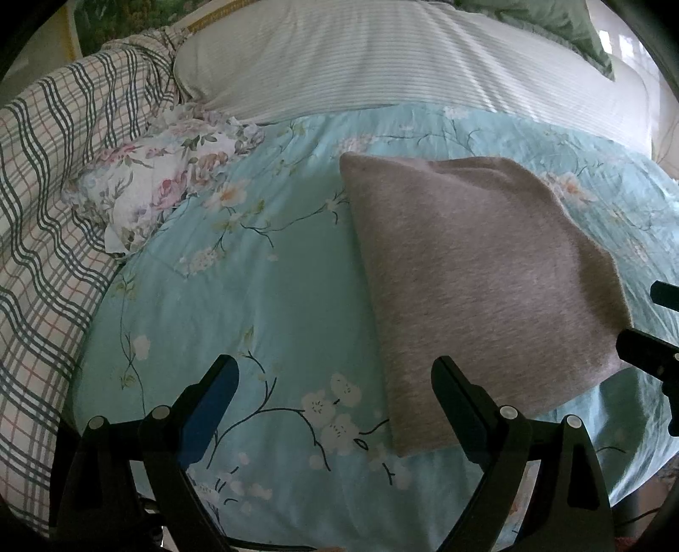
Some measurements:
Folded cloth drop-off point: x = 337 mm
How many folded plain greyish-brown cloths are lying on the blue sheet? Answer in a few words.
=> Just one
am i right that the striped pillow at pixel (381, 64) is further from camera than the bed at pixel (264, 306)
=> Yep.
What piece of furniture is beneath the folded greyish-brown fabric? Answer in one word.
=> Bed
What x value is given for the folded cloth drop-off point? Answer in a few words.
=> 337 mm
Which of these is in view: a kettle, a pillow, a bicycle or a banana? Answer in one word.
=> Pillow
